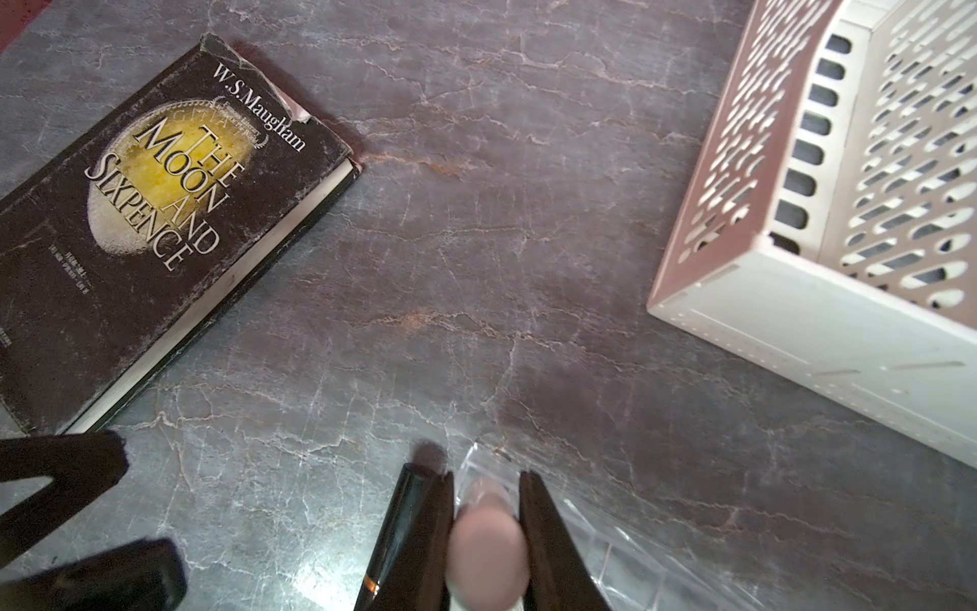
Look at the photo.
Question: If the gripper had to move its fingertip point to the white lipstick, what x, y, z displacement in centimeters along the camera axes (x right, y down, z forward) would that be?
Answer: (0.1, -0.2, -2.4)

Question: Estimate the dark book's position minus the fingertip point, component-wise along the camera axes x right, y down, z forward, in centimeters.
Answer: (-19.4, -9.3, 10.9)

